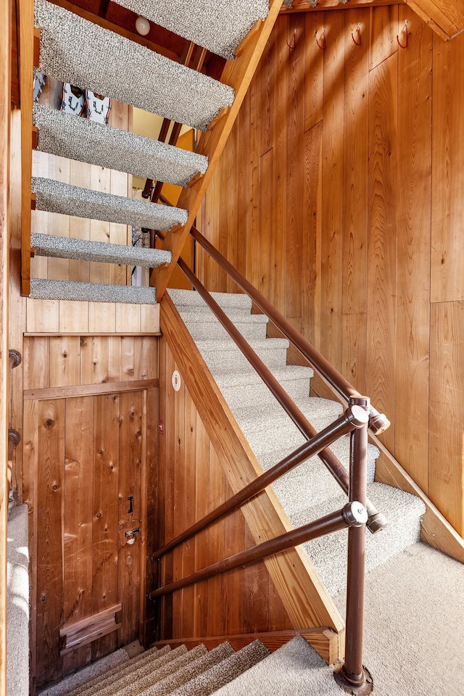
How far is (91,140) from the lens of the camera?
1413 millimetres

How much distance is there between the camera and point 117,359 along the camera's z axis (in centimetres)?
257

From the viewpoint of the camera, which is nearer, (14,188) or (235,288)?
(14,188)

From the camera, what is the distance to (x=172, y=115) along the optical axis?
63.0 inches

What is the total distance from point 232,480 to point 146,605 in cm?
192

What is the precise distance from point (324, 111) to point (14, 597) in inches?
131

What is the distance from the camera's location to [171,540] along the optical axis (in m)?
2.44

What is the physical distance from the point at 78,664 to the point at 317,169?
3990mm

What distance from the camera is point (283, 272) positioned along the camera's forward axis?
120 inches

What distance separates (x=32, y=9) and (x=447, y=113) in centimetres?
187

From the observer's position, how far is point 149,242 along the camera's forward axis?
4.14 metres

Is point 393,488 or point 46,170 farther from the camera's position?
point 46,170

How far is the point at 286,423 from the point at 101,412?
1340 millimetres

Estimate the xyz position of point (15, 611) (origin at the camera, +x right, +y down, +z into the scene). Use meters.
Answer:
(-0.81, 0.99, 1.34)

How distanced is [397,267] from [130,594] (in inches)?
119

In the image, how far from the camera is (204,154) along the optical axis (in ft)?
5.63

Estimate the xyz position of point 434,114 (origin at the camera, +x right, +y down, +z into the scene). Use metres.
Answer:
(1.07, -1.23, 1.90)

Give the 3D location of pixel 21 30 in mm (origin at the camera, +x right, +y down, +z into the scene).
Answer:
(-630, -949, 1075)

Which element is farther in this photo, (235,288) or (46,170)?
(235,288)

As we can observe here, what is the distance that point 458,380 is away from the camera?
5.91ft

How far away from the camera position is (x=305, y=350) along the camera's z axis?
1320 mm

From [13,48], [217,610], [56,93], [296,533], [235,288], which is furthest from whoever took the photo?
[235,288]

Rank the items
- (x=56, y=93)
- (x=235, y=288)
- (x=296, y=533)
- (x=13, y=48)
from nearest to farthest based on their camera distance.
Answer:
(x=296, y=533)
(x=13, y=48)
(x=56, y=93)
(x=235, y=288)
